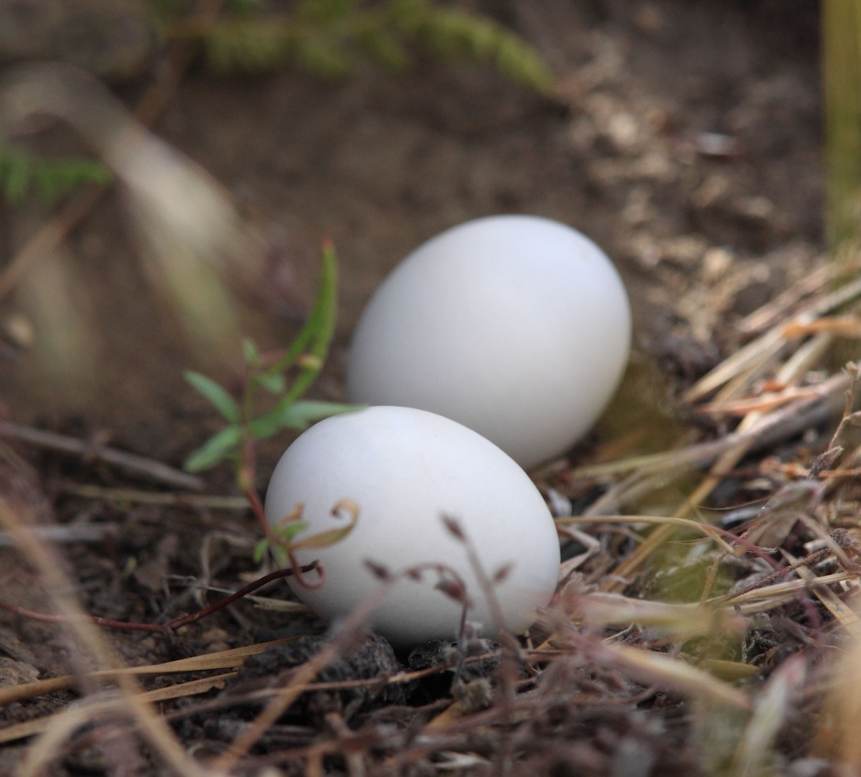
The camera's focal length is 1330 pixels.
range to the green leaf at (214, 450) = 0.162 m
3D distance between the green plant sprig at (283, 410) and the large white egg at (412, 526) = 0.027 m
estimated depth of the large white egg at (412, 526) = 0.180 m
the point at (715, 352) / the green leaf at (214, 450) distance = 0.124 m
nearer item, the point at (541, 308) vs the green plant sprig at (283, 410) = The green plant sprig at (283, 410)
